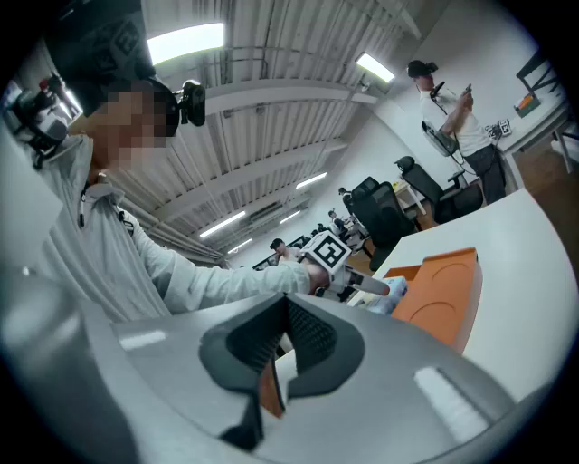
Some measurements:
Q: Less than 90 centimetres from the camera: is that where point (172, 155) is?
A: no
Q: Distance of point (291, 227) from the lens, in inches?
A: 190.9 inches
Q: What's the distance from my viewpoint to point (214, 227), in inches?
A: 138.2 inches
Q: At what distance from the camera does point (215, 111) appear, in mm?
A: 1258 millimetres
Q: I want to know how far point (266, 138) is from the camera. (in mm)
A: 2422 millimetres
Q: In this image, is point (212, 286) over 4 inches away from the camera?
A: yes
